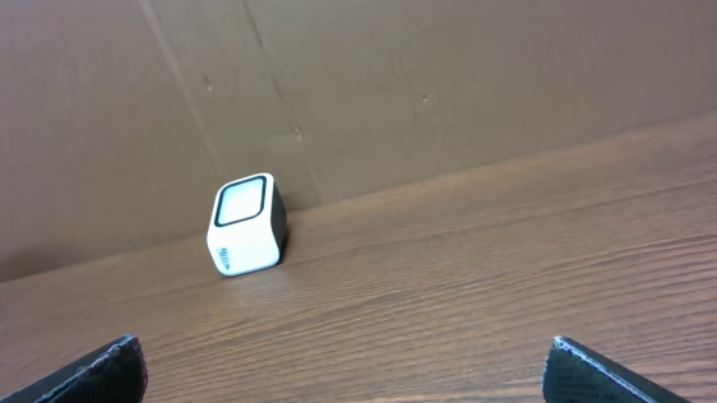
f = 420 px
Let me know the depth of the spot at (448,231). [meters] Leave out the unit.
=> 0.481
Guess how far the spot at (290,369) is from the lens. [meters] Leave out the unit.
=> 0.359
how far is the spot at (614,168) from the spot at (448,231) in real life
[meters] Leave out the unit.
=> 0.210
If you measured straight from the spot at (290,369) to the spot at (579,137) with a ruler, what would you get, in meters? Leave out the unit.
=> 0.488
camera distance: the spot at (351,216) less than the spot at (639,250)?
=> Nope.
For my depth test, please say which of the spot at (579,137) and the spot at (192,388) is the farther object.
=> spot at (579,137)
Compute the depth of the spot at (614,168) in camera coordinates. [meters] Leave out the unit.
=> 0.495
